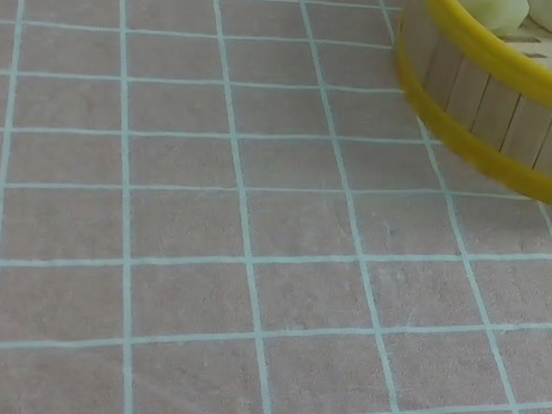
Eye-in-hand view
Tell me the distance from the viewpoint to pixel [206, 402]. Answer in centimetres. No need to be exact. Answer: Around 38cm
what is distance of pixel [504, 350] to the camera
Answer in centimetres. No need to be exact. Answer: Around 42cm
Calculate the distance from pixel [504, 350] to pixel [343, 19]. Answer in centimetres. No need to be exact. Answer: Around 25cm
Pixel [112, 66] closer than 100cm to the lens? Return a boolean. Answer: True
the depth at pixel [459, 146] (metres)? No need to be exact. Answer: Around 0.51m
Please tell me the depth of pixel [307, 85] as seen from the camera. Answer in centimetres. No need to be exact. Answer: Around 54cm
